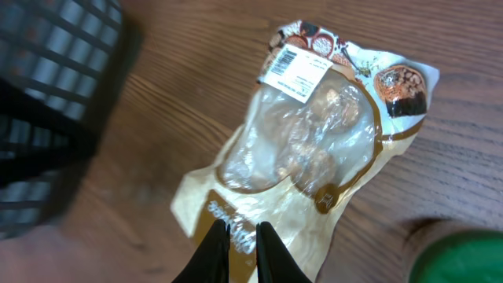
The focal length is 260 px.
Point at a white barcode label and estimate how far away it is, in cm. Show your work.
Location: (295, 73)
Edge pixels: (286, 92), (308, 51)
Apparent size = sqrt((308 - 286)^2 + (92 - 51)^2) = 47 px
Physical size ≈ 4.0 cm
Distance from the camera = focal length * physical size / apparent size = 260 * 4.0 / 47 = 22.1 cm
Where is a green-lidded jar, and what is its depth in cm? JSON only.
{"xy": [454, 250], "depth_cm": 10.1}
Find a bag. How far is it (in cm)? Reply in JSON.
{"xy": [341, 101], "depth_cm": 19.0}
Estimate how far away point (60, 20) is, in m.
0.270
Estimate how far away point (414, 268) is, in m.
0.111
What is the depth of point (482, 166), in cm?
16.7
